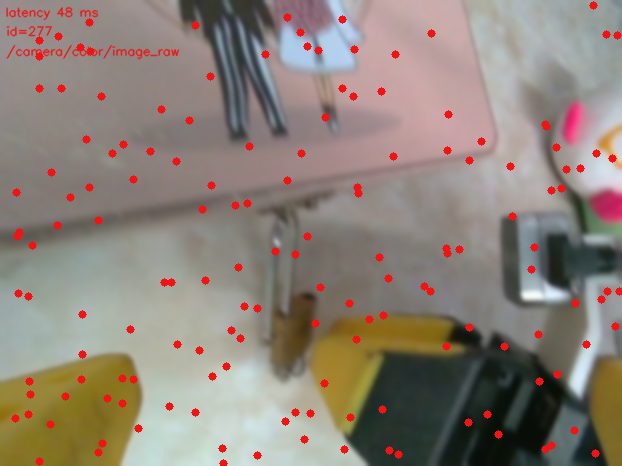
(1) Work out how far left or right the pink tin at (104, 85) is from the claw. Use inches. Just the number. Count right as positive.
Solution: -2.6
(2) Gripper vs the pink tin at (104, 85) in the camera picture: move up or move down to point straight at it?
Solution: up
